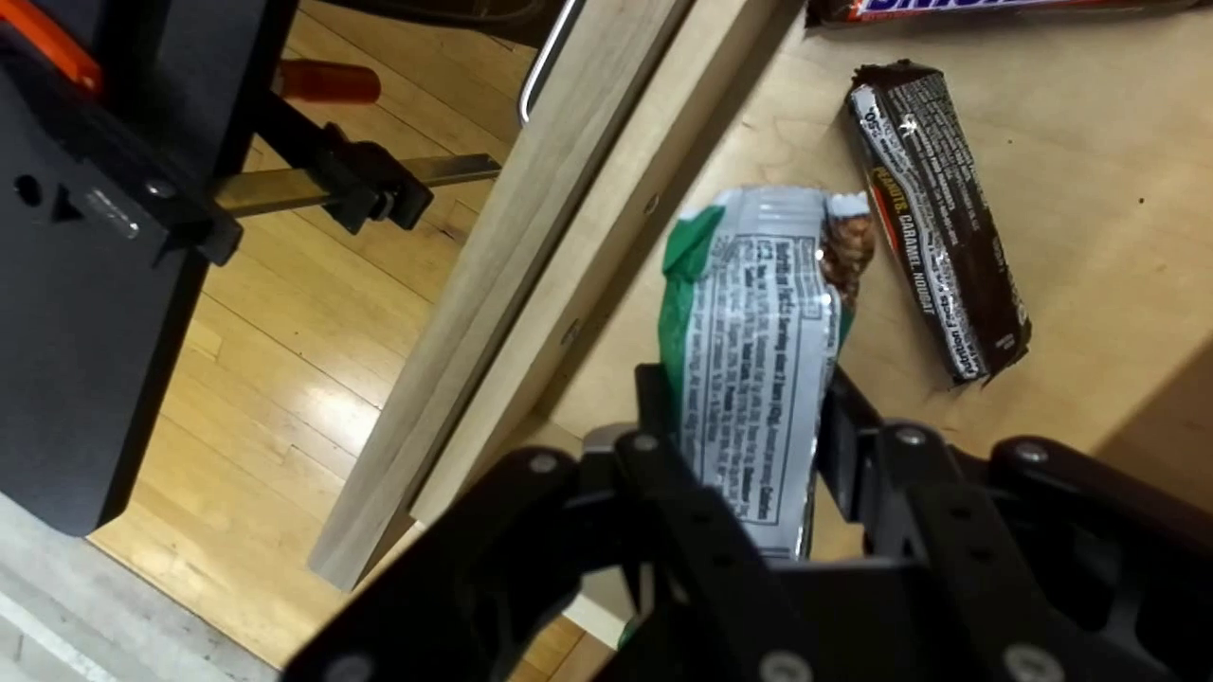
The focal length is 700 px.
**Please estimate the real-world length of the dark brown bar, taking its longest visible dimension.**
4.7 in

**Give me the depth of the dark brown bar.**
9.5 in

